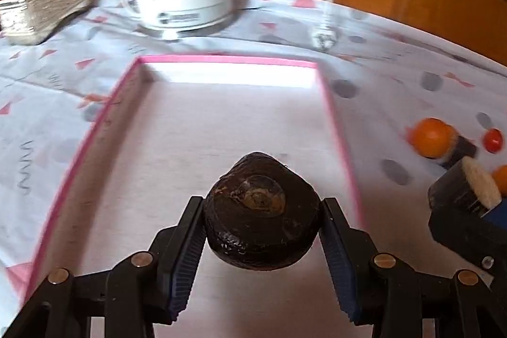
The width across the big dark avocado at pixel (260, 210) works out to 4.3 centimetres.
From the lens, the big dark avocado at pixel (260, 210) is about 10.2 centimetres away.
